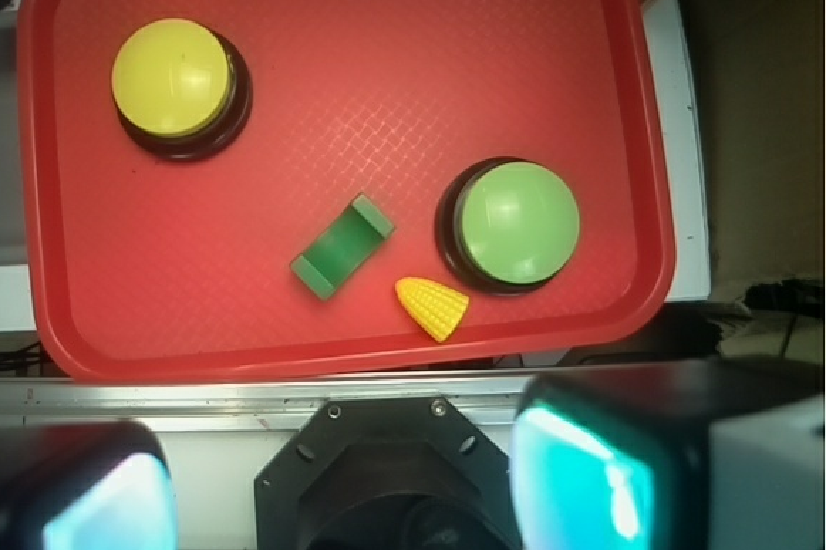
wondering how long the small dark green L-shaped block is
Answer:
0.060 m
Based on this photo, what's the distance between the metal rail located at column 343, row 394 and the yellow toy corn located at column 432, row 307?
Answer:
0.075 m
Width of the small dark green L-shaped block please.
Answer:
0.030 m
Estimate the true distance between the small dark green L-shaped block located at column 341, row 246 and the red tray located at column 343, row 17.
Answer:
0.155 m
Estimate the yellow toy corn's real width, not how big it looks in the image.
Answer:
0.027 m
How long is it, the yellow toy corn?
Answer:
0.044 m
